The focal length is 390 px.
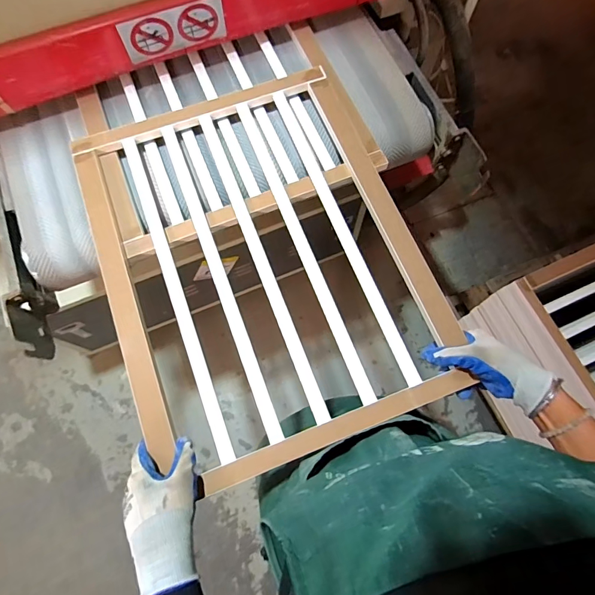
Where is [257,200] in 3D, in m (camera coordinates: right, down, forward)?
(-0.067, -0.160, 0.647)

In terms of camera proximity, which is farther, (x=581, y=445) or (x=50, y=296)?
(x=50, y=296)

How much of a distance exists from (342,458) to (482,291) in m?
1.213

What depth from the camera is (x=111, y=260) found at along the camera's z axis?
1.970ft

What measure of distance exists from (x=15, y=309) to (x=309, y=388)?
50.4 centimetres

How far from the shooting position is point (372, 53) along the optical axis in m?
0.800

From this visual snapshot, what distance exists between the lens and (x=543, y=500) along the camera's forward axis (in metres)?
0.252

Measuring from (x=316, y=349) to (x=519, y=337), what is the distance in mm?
788

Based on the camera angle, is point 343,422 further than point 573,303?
No

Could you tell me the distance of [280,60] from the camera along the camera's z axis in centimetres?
79.0

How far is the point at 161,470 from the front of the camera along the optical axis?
51.5 centimetres

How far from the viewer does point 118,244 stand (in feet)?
2.014

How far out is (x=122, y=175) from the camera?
0.684 m

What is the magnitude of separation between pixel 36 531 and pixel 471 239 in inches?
81.24

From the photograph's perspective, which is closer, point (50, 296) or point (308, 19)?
point (50, 296)

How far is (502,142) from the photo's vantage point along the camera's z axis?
2031 millimetres

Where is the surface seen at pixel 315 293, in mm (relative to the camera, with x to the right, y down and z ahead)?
(28, -7, 597)

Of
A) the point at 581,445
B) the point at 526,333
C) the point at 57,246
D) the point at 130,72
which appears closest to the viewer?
the point at 581,445

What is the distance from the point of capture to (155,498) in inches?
17.98

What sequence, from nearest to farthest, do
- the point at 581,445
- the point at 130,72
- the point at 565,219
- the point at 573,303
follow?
the point at 581,445, the point at 130,72, the point at 573,303, the point at 565,219

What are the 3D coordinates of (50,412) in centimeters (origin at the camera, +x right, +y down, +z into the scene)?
(-95.4, 44.5, 150.8)

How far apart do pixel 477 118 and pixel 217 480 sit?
212.0 cm

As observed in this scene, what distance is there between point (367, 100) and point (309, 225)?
310mm
